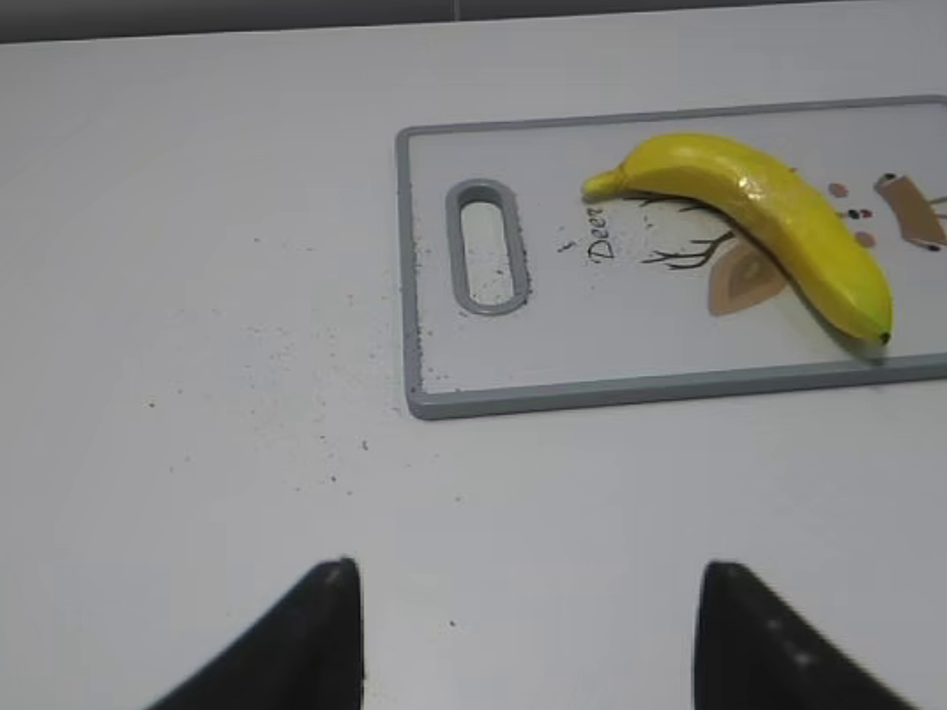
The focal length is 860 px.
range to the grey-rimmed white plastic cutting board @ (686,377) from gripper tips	322 mm.
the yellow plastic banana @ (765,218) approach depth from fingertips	366 mm.
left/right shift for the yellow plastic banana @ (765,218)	130 mm right.
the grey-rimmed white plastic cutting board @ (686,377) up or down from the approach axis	Down.
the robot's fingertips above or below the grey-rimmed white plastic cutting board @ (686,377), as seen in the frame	Below.
